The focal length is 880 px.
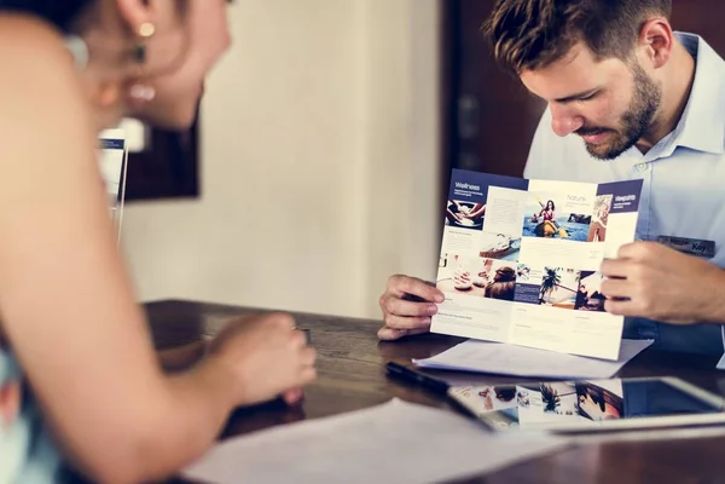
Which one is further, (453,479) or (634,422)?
(634,422)

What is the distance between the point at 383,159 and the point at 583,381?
107 inches

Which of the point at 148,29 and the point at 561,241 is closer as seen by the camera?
the point at 148,29

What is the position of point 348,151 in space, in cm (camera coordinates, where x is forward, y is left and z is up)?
(382, 6, 39)

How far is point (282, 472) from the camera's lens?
0.85 m

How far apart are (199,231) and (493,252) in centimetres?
199

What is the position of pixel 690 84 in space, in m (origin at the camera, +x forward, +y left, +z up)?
(1.74, -0.65, 0.31)

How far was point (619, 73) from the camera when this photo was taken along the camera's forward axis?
5.50 feet

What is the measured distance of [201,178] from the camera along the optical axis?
3215 mm

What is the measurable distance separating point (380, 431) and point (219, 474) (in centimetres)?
20

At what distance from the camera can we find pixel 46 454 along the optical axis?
884 mm

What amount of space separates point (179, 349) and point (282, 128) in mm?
2385

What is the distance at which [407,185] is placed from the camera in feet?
12.3

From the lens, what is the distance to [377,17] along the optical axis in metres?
3.79

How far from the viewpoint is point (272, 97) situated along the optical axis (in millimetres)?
3457

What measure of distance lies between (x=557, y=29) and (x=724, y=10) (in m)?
1.87

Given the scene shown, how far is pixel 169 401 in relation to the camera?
0.81 metres

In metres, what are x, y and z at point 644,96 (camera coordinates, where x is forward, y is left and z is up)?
(1.70, -0.55, 0.28)

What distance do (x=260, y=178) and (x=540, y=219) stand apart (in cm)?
218

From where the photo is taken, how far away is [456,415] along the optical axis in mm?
1027

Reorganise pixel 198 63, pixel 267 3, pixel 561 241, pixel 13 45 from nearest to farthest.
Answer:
pixel 13 45 < pixel 198 63 < pixel 561 241 < pixel 267 3

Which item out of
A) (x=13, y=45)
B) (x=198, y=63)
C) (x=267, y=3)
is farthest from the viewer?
(x=267, y=3)

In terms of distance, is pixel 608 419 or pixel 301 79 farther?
pixel 301 79
